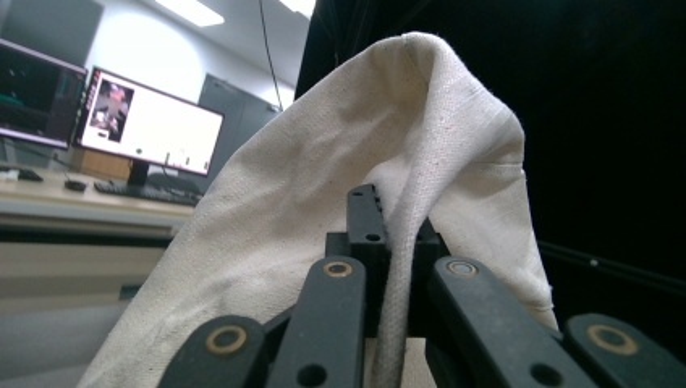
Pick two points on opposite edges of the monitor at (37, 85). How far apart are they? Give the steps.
Real size ≈ 34.1 cm
Endpoints: (27, 139), (44, 55)
Size in the image = √((44 − 27)² + (139 − 55)²) = 86 px
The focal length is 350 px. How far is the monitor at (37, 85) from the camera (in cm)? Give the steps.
Depth = focal length × real size / size in the image = 350 × 34.1 / 86 = 138.8 cm
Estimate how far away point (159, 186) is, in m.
1.928
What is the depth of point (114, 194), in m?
1.472
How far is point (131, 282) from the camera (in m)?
1.440
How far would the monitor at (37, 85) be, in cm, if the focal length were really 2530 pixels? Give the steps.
Depth = focal length × real size / size in the image = 2530 × 34.1 / 86 = 1003.2 cm
